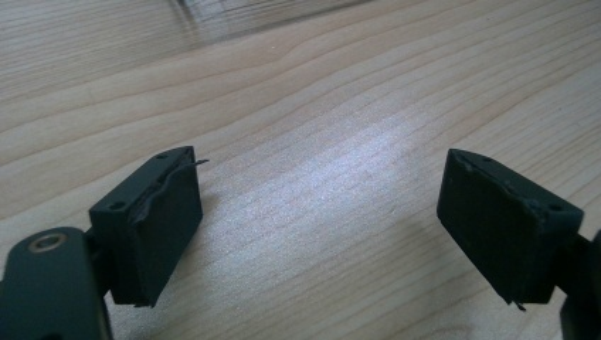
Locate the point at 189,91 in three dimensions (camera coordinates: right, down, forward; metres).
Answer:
(-0.046, -0.032, 0.126)

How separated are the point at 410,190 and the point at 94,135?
0.119 metres

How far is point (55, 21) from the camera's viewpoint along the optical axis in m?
0.134

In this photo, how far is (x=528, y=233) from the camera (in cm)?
6.3

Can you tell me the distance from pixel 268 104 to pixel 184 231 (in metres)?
0.065

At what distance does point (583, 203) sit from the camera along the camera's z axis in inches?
4.76

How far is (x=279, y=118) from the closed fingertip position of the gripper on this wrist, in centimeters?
3.2

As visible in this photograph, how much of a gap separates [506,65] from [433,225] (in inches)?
3.91

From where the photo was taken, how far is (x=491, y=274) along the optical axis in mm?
74

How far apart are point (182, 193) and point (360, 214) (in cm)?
6.1

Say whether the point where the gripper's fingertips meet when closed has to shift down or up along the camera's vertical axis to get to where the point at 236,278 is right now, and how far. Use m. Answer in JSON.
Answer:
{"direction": "down", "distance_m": 0.032}

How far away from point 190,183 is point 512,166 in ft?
0.408

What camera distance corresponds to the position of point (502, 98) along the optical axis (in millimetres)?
142

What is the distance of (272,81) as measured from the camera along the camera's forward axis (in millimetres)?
132

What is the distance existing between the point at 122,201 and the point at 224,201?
0.148ft

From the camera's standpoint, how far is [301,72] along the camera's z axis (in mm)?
136

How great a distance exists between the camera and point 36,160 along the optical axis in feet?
0.348

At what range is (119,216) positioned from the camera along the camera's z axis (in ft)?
0.197

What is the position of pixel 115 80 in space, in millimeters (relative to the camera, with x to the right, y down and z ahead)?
(-75, -37, 124)

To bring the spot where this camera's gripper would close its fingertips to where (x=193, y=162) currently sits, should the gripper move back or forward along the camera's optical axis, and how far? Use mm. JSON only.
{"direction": "back", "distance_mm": 24}

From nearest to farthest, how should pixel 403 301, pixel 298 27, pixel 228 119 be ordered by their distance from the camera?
1. pixel 403 301
2. pixel 228 119
3. pixel 298 27

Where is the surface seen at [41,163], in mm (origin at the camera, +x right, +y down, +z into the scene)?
(-90, -2, 106)

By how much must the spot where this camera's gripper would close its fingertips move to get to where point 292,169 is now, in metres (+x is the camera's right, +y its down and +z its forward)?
(-0.013, -0.002, 0.003)

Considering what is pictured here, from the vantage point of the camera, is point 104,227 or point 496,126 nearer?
point 104,227

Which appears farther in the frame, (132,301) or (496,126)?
(496,126)

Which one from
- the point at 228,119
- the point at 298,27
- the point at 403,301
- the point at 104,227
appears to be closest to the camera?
the point at 104,227

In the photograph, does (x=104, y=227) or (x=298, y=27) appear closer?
(x=104, y=227)
